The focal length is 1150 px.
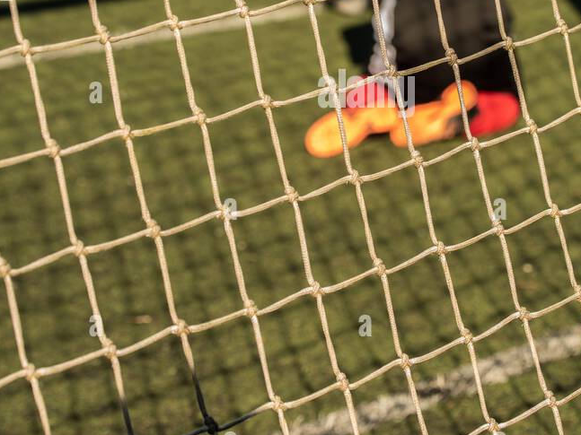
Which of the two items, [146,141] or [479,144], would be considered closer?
[479,144]

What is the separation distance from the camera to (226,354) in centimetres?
301

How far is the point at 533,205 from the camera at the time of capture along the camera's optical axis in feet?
11.7

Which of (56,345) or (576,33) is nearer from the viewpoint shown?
(56,345)

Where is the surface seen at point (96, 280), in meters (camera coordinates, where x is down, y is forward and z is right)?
(0.18, 3.36, -0.55)

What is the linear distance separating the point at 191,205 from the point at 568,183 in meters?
1.23

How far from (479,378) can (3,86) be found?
8.44ft

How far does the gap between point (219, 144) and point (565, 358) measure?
1635mm

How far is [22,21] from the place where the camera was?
5.25m

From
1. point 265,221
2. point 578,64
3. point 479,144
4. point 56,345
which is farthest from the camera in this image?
point 578,64

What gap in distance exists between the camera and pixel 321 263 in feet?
11.1

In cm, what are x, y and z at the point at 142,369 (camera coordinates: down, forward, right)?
(38, 298, -37)

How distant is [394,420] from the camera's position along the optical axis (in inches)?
108

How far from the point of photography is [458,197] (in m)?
3.68

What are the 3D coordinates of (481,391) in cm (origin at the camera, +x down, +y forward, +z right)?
(38, 252, 42)

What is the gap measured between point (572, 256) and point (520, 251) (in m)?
0.16

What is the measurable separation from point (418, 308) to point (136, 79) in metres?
1.89

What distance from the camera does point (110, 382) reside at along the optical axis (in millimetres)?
2946

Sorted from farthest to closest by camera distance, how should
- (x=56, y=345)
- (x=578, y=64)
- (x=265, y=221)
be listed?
1. (x=578, y=64)
2. (x=265, y=221)
3. (x=56, y=345)

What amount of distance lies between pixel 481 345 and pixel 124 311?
3.22 feet

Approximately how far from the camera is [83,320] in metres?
3.18

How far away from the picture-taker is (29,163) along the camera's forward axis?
13.3ft

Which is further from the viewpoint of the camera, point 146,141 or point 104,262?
point 146,141
